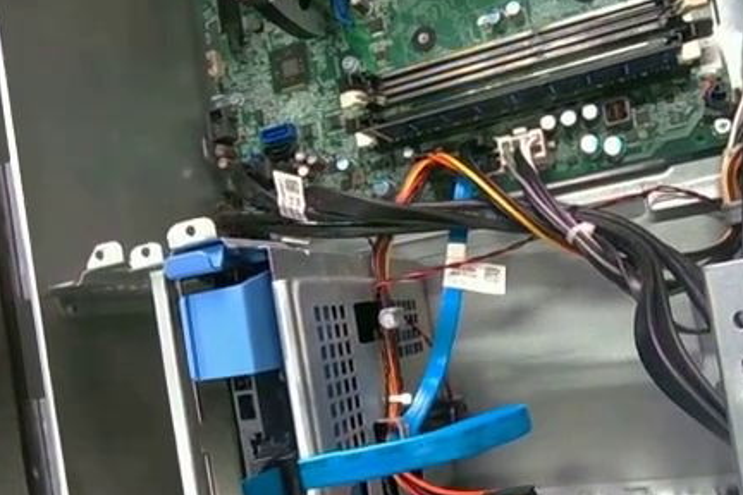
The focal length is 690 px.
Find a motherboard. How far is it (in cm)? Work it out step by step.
Pixel: (392, 19)
Edge pixels: (207, 39), (709, 39)
Size in pixels = 709 − 207 = 502 px
Actual size ≈ 24.9 cm
Distance from the camera = focal length × actual size ÷ size in pixels = 690 × 24.9 ÷ 502 = 34.2 cm
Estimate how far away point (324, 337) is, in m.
0.229
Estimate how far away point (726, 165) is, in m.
0.266
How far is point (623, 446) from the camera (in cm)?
31.5
